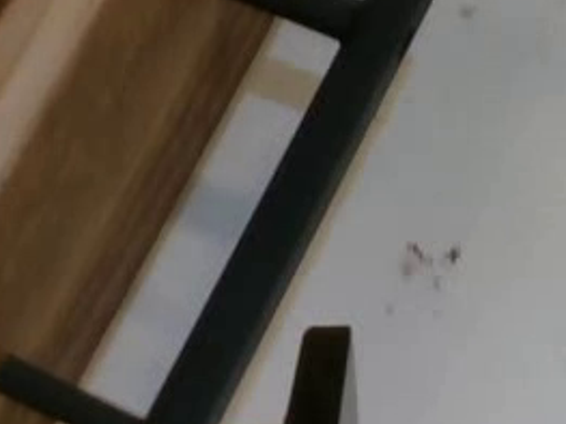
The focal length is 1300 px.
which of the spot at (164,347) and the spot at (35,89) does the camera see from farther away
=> It would be the spot at (164,347).
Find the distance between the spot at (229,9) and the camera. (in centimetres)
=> I'd estimate 38.3 centimetres.
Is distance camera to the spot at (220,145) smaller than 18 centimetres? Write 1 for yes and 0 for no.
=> 0
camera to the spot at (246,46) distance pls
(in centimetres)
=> Close to 40.8 centimetres.
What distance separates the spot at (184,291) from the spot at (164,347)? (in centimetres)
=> That's roughly 1.8 centimetres.
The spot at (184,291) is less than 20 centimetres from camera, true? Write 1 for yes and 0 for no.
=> 0
